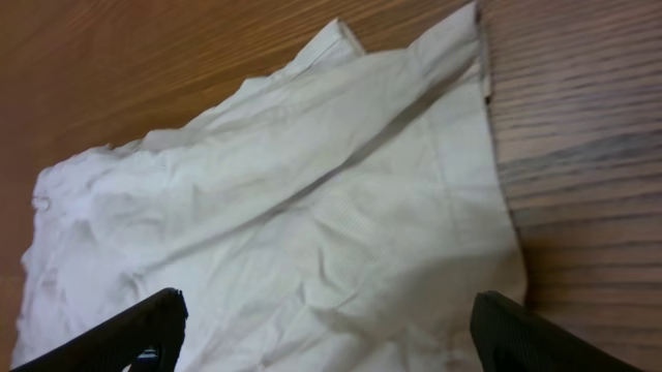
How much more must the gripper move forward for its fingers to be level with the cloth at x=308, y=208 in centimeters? 12.1
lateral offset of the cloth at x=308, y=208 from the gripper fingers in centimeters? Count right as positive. -1.3
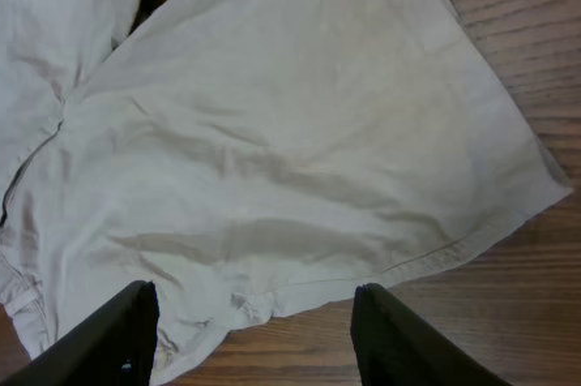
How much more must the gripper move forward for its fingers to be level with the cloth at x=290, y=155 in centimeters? 21.7
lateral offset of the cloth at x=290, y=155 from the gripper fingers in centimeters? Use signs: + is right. 2.6
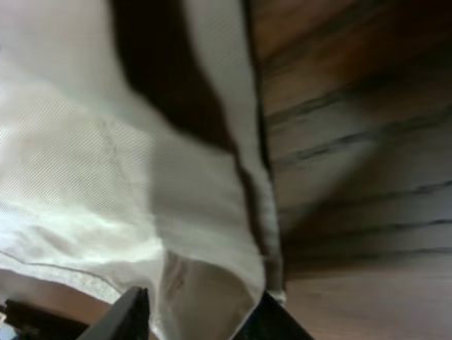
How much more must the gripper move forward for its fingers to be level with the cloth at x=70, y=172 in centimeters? 1.1
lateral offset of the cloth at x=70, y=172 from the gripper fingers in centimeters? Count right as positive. -3.4
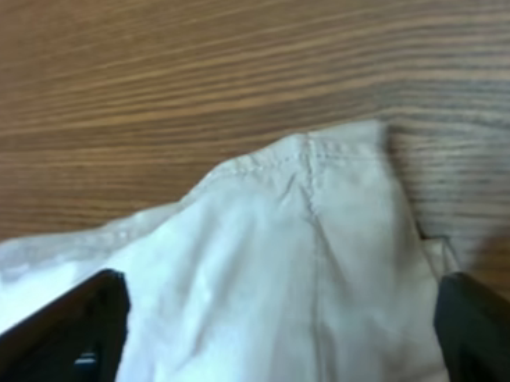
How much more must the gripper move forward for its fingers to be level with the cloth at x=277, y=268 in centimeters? 6.2
